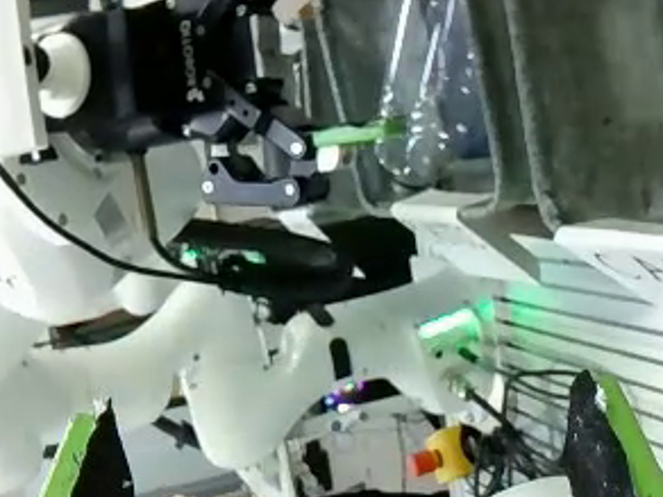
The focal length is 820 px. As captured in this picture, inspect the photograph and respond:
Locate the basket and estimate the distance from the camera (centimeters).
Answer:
[584, 46], 48.0 centimeters

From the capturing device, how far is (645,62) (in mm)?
468

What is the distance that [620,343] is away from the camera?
2.505 ft

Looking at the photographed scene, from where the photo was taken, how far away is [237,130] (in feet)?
1.298

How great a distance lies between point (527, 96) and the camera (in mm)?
464

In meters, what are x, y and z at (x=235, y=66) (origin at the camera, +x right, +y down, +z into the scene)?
(-0.047, -0.088, 0.395)

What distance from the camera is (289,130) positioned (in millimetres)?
380

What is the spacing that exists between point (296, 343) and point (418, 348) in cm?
16.3

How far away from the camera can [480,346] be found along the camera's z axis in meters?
1.033

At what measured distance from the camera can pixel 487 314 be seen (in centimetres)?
104.0

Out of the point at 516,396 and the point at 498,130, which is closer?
the point at 498,130

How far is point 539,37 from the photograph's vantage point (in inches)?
18.38

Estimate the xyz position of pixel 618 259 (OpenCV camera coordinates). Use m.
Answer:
(0.150, 0.007, 0.418)

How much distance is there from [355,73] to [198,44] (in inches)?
15.72

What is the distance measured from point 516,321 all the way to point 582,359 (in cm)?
13.4

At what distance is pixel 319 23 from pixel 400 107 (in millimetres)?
113
